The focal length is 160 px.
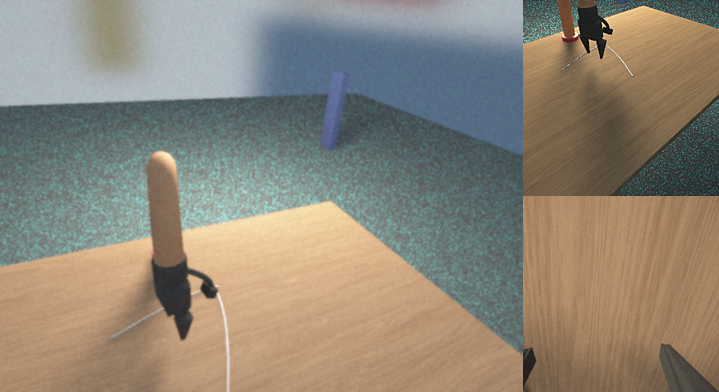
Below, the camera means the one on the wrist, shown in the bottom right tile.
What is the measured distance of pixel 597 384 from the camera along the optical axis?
172 millimetres

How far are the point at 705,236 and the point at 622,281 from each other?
0.065 metres

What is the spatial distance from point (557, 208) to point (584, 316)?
0.264 feet

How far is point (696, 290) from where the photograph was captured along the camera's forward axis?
13.3cm

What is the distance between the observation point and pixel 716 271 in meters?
0.127

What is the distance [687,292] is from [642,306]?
0.038 metres

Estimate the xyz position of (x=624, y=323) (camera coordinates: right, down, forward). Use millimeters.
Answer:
(3, 25, 142)

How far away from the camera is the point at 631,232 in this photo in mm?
111

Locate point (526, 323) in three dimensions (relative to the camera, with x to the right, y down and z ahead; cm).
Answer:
(-7.9, 2.5, 13.5)

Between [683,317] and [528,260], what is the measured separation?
129mm

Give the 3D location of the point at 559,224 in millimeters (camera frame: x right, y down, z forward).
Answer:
(-40, -45, 105)

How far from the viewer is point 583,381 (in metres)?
0.169

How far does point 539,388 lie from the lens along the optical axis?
0.556 ft

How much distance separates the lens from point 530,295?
0.125 metres

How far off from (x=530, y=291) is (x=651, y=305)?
0.313 feet

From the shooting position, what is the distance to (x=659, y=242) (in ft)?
0.376

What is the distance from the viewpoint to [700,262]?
0.403ft
